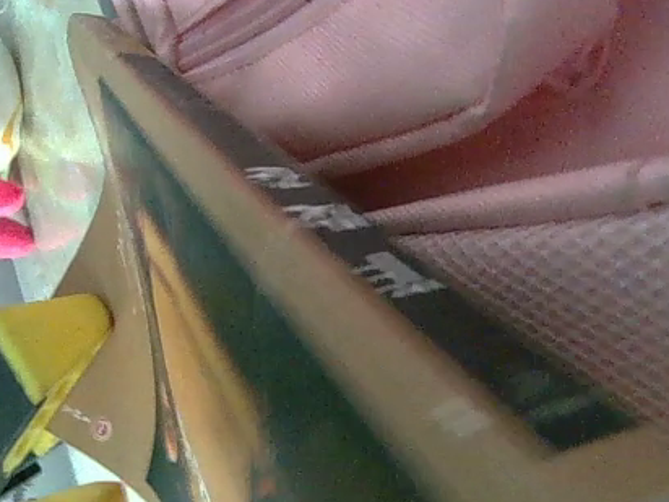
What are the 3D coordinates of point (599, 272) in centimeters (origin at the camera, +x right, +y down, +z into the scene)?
(3.1, 0.3, 7.6)

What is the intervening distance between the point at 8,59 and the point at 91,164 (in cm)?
14.0

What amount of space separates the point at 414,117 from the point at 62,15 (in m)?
0.33

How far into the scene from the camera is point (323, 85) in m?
0.11

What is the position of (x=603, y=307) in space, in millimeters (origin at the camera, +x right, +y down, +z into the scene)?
(32, 7, 77)

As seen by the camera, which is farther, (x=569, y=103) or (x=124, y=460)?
(x=124, y=460)

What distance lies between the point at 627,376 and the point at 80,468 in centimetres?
64.1

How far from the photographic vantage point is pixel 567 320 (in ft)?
0.27

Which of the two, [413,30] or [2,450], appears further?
[2,450]

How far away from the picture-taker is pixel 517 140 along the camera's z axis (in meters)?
0.09

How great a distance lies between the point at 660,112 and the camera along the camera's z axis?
0.07 m

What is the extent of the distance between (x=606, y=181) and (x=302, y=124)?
0.06 meters

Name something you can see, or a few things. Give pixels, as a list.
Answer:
- book (319, 428)

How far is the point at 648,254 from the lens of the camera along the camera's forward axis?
7.1 cm

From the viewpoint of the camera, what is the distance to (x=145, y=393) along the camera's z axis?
0.20 metres

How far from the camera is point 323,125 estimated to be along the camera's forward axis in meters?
0.11

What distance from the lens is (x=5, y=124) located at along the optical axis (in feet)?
1.42
